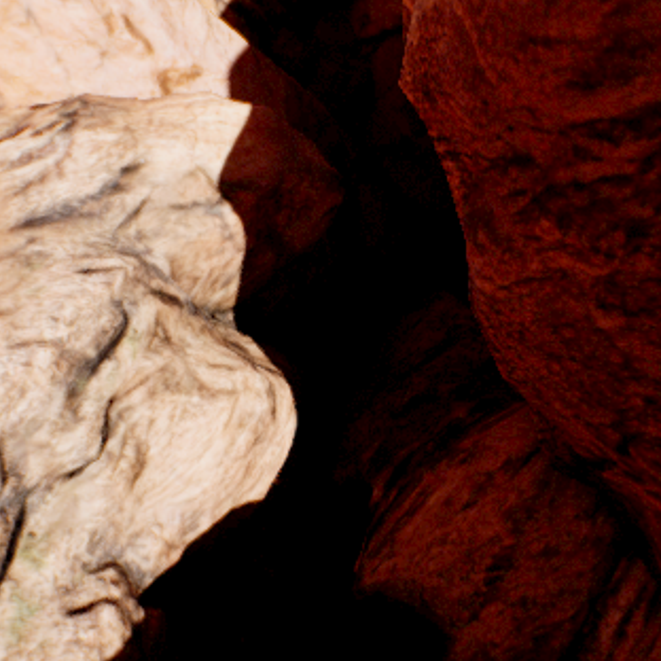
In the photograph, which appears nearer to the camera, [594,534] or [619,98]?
[619,98]

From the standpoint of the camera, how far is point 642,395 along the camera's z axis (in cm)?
574

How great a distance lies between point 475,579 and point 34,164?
9912mm

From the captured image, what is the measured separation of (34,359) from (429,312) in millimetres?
10364

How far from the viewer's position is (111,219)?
32.9 feet

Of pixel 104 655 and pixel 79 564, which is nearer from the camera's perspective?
pixel 104 655

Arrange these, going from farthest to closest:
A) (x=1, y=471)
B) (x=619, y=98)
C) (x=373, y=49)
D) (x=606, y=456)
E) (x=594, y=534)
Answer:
(x=373, y=49) → (x=594, y=534) → (x=1, y=471) → (x=606, y=456) → (x=619, y=98)

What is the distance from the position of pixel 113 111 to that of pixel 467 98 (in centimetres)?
649

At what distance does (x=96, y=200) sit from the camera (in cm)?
986

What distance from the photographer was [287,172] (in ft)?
37.5

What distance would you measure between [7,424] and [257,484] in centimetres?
471

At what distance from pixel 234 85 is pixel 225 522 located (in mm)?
9321

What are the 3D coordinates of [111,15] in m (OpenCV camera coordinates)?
(-4.41, -6.37, 13.94)

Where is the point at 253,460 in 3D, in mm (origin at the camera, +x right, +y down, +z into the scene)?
(-1273, 2180, 11397)

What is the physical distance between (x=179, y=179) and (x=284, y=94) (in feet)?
20.6

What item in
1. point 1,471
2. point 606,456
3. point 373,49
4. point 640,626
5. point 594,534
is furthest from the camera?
point 373,49

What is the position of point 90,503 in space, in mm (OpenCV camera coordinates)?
(-3206, 2315, 9213)

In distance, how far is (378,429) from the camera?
15.3 meters

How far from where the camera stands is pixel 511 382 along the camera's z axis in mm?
8366

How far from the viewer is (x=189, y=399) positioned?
33.5 ft

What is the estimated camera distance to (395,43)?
23.8m

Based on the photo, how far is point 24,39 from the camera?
12.9 meters

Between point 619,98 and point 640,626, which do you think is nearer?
point 619,98
